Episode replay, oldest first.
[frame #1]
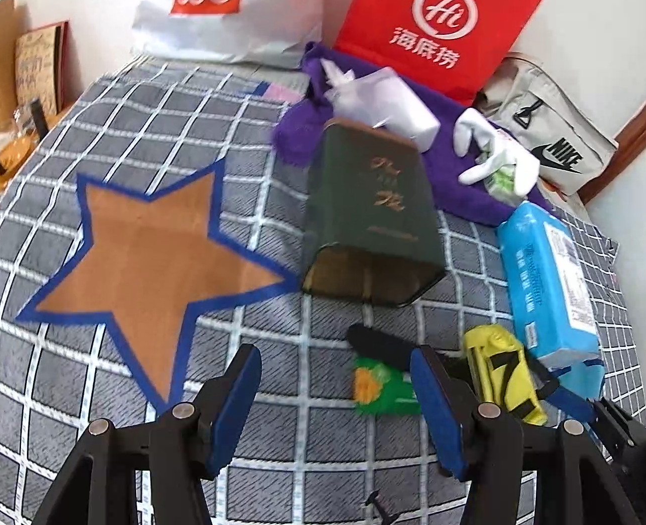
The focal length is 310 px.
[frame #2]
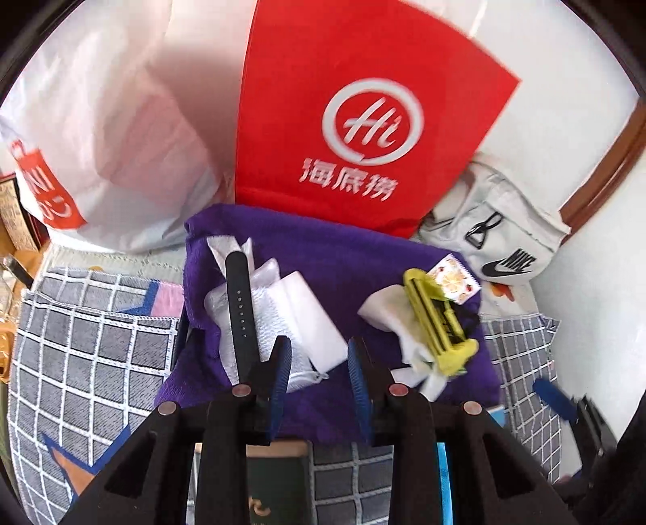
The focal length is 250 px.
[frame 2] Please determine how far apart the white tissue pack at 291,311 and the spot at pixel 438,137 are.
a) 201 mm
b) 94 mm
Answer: a)
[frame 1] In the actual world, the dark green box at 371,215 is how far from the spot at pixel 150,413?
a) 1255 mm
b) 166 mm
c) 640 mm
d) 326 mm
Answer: b)
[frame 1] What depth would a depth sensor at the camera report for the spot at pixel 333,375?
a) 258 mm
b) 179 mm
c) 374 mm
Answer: b)
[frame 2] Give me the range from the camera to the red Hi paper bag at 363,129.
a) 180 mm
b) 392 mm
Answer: a)
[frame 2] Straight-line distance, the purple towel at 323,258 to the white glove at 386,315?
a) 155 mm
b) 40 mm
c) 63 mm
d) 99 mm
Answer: d)
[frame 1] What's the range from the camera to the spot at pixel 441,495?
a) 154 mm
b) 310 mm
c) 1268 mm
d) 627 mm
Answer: a)
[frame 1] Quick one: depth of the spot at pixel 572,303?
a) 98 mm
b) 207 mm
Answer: b)
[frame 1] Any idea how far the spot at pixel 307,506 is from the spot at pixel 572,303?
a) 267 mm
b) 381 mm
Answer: a)
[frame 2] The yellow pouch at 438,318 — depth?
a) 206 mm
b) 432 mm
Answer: a)
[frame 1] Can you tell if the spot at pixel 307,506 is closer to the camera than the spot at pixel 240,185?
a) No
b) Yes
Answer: b)
